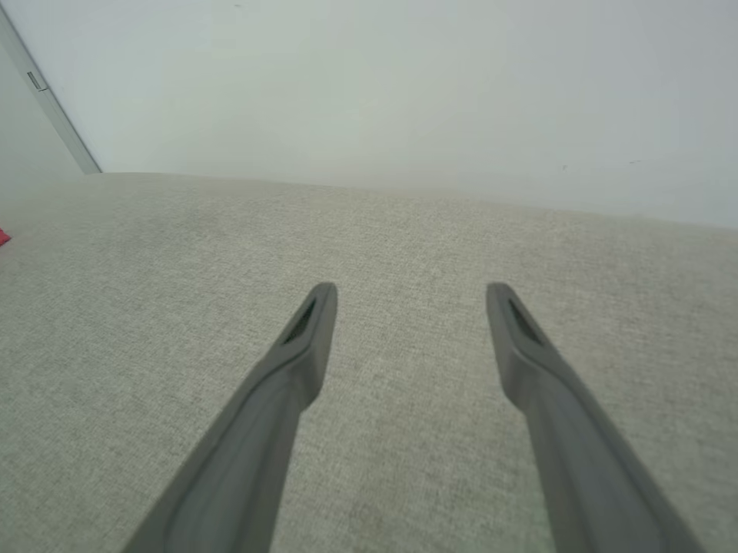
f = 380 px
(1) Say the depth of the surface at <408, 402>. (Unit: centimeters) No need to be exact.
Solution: about 16 centimetres
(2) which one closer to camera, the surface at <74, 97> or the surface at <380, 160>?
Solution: the surface at <380, 160>
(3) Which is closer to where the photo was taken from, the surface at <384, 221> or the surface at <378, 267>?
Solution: the surface at <378, 267>
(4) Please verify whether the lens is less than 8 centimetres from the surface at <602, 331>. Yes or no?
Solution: no
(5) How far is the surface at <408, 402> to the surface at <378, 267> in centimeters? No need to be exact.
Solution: about 10 centimetres
